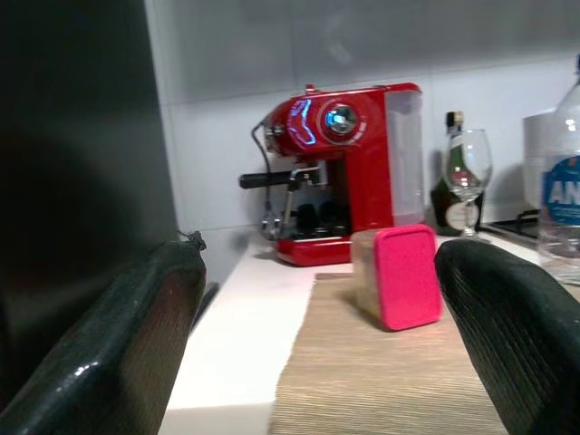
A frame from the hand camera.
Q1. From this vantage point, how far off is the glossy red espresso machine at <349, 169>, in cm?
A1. Roughly 57.4 cm.

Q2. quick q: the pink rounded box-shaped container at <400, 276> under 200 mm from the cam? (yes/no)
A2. no

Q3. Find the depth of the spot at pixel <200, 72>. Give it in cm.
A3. The spot at pixel <200, 72> sits about 78.1 cm away.

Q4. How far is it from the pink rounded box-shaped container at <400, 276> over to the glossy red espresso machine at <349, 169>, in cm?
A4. Roughly 27.9 cm in a straight line.

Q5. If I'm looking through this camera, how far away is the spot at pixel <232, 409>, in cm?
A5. Roughly 25.5 cm from the viewpoint.

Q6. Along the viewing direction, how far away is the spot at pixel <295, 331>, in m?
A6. The camera is 0.354 m from the spot at pixel <295, 331>.

